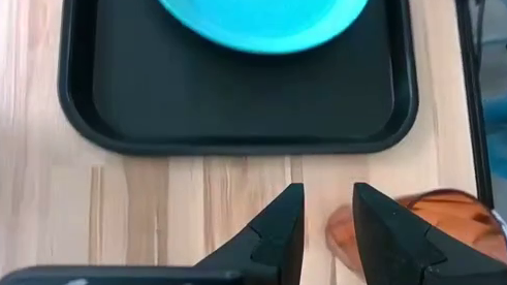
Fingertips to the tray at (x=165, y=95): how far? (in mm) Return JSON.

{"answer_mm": 276}

